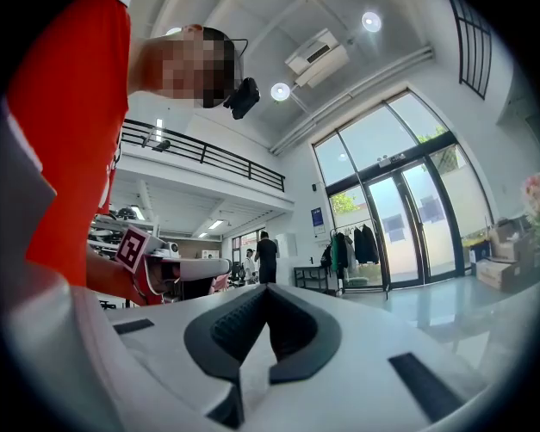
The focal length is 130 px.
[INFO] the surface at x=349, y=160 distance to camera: 274 cm
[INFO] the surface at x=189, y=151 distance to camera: 229 cm
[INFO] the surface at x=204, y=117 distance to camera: 277 cm
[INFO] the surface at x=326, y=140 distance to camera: 327 cm
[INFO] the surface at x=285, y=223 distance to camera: 368 cm
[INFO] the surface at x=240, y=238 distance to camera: 575 cm
